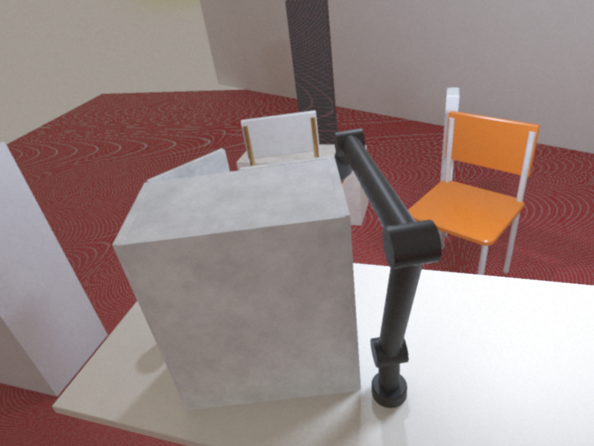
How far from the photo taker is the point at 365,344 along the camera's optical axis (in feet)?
3.715

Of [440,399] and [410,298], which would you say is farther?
[440,399]

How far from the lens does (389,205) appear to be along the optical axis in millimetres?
691

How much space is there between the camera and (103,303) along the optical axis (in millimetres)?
2580

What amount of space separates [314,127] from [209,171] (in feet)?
4.853

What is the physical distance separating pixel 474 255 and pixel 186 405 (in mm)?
2001

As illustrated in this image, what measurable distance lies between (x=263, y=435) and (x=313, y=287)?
0.382 metres

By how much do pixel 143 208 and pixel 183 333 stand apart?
0.267 m

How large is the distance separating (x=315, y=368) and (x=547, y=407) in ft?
1.651

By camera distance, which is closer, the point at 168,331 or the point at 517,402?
the point at 168,331

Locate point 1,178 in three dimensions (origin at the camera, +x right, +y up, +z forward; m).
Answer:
(-1.174, 0.177, 1.724)

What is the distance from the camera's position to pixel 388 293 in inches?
28.32

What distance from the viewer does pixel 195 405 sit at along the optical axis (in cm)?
102.7

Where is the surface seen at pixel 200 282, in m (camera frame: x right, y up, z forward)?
(-0.181, -0.111, 0.816)

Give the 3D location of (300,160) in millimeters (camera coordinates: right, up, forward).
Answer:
(8, 136, 951)

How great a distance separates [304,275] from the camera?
81.9 centimetres

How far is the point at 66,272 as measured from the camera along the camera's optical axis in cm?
206.3

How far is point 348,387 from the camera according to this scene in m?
1.014

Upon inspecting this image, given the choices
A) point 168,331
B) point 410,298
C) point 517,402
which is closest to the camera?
point 410,298

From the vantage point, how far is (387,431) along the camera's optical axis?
0.935m

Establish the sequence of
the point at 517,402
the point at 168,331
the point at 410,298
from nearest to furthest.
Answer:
the point at 410,298 < the point at 168,331 < the point at 517,402

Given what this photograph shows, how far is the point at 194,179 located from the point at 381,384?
0.612 m
